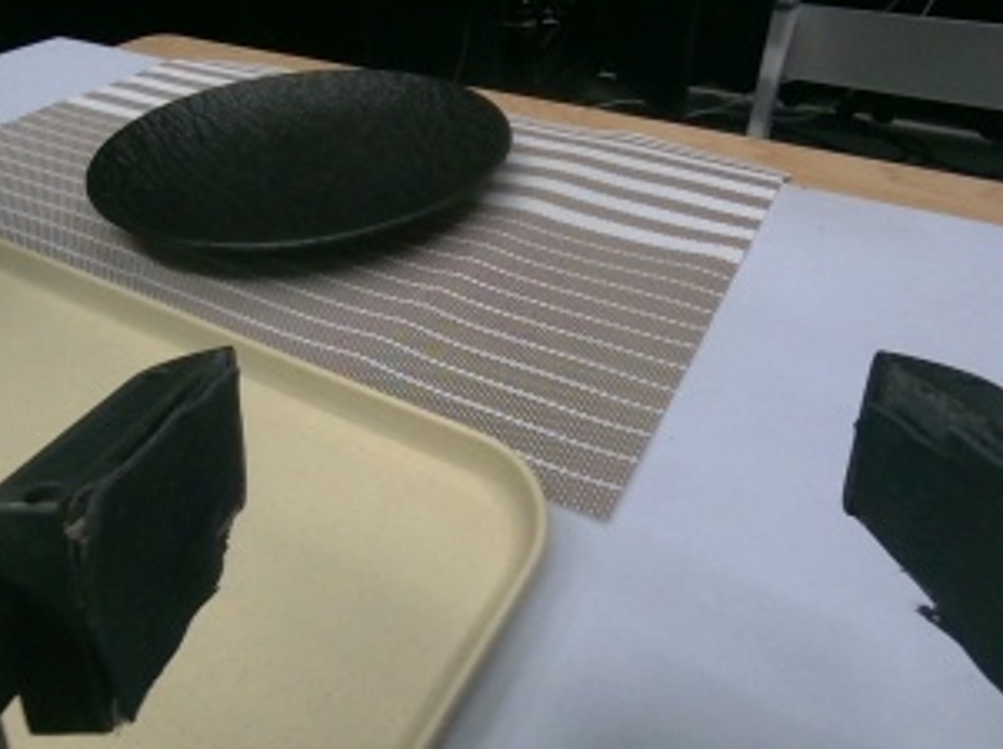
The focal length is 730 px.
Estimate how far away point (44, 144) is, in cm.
42.7
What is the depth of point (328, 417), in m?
0.239
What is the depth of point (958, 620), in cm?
7.4
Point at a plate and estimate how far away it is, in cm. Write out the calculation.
Pixel: (298, 158)
Endpoints: (86, 179), (508, 141)
Span in the image = sqrt((508 - 86)^2 + (179 - 141)^2) = 424 px
Actual span ≈ 20.2 cm
Depth = focal length * actual span / span in the image = 730 * 20.2 / 424 = 34.8 cm
